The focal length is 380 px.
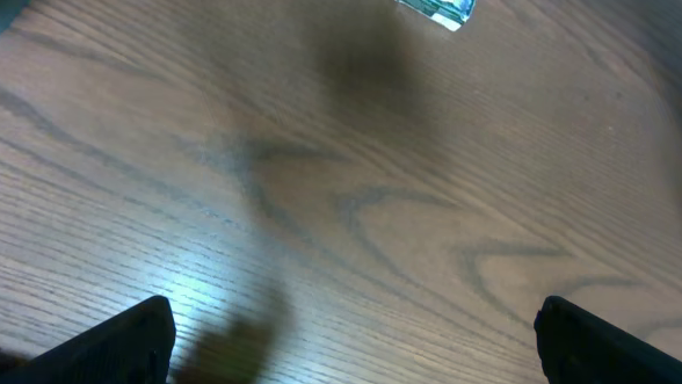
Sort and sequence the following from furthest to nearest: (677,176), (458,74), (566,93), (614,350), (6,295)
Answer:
(677,176) → (566,93) → (458,74) → (6,295) → (614,350)

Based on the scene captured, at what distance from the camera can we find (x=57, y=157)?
245 millimetres

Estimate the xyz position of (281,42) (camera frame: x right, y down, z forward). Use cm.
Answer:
(-4.5, -11.2, 28.2)

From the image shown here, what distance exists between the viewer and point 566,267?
0.33 m

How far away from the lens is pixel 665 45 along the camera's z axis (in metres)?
0.37

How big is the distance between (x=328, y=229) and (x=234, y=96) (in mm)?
118

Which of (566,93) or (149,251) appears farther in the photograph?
(566,93)

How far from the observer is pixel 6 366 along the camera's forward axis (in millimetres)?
234

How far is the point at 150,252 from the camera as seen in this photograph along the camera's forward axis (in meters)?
0.25

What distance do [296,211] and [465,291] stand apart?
15.3 cm

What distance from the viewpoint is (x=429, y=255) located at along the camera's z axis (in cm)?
30.1

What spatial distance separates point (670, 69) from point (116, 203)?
51.9 cm

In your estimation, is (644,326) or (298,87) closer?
(298,87)

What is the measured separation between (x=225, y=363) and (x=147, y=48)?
0.22 m

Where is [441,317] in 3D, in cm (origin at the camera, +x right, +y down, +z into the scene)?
(8.0, 10.0, 30.1)

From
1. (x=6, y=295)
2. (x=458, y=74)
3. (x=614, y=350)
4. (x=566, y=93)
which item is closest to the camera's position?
(x=614, y=350)

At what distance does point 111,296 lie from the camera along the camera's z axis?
0.25 m

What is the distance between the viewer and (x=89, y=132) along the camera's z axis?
0.25 m

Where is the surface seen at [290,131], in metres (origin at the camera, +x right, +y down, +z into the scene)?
(-0.037, -0.045, 0.280)

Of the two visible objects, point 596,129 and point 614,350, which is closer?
point 614,350

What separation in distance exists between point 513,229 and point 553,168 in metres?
0.07

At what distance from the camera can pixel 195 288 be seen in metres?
0.26

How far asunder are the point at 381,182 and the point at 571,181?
0.18 metres
